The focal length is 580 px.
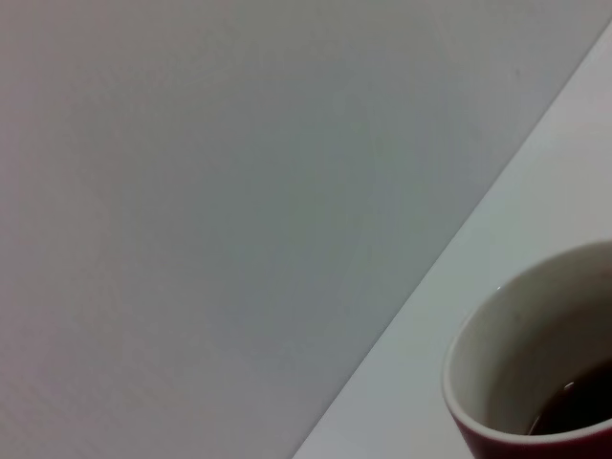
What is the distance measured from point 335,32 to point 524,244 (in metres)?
0.208

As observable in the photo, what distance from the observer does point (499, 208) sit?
1.611ft

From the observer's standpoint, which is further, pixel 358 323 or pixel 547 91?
pixel 547 91

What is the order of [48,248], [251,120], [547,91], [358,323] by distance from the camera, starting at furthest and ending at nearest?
1. [547,91]
2. [358,323]
3. [251,120]
4. [48,248]

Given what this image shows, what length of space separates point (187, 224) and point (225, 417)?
13.4 centimetres

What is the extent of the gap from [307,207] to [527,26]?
272mm

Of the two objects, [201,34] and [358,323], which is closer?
[201,34]

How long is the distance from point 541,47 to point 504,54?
5.0 cm

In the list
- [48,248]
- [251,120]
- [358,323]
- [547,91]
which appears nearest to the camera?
[48,248]

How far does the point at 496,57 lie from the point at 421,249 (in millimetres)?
176

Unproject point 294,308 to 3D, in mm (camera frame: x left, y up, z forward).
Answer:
(4, -55, 416)

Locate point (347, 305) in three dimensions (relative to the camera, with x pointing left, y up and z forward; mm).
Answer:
(-37, -56, 444)

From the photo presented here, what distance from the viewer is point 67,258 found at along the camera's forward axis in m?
0.325

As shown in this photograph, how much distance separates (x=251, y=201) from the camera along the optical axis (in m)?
0.389

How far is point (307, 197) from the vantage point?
16.32 inches

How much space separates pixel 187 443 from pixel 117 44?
0.816 ft

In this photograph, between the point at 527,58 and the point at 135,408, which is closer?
the point at 135,408

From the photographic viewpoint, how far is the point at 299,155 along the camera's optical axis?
40.8cm

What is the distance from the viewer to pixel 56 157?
1.040 feet

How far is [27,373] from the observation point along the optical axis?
320 millimetres

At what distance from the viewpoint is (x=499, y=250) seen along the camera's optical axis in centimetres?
45.3

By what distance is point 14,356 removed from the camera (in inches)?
12.41

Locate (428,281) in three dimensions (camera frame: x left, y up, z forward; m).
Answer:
(-0.107, -0.041, 0.482)
